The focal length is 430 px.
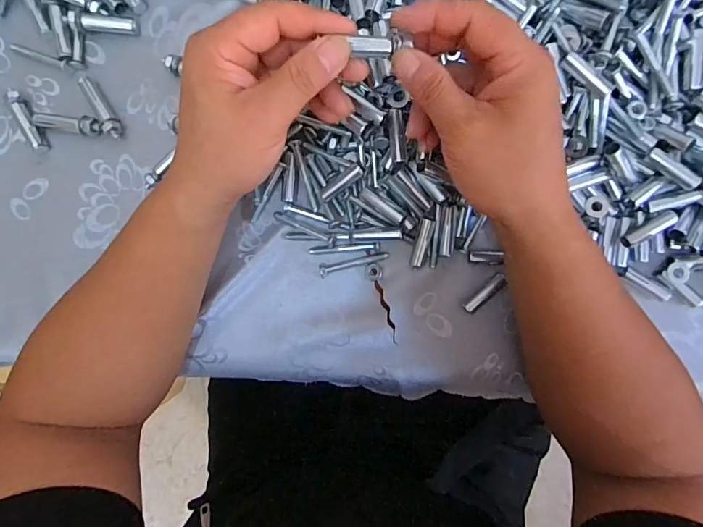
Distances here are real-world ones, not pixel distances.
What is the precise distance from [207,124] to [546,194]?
0.627ft

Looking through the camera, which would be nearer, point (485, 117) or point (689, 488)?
point (485, 117)

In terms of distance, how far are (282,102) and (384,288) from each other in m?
0.167

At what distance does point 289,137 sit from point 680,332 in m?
0.349

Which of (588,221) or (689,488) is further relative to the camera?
(588,221)

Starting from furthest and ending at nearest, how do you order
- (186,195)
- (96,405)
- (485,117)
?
(96,405) → (186,195) → (485,117)

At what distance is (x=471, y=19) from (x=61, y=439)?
361mm

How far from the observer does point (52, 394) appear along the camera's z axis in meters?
0.282

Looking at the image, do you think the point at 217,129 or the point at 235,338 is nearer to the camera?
the point at 217,129

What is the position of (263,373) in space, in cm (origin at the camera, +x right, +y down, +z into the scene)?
(-7.3, 9.1, 35.9)

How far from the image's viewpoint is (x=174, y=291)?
0.940 feet

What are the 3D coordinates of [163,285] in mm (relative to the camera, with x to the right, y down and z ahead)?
(-121, 14, 277)

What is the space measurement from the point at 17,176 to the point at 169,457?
3.168ft

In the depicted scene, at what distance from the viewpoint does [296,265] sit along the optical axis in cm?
35.1

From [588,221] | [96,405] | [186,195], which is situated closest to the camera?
[186,195]

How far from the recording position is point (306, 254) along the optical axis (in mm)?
350

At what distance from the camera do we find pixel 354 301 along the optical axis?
34.8cm

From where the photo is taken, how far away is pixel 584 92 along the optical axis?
0.311 meters

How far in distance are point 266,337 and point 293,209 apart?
0.351 ft

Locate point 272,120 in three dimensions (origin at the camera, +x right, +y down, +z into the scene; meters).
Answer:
(-0.043, -0.079, 0.238)

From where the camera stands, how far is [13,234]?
0.362 m

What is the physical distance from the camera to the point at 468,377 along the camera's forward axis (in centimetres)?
35.5

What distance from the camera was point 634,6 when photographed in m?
0.301
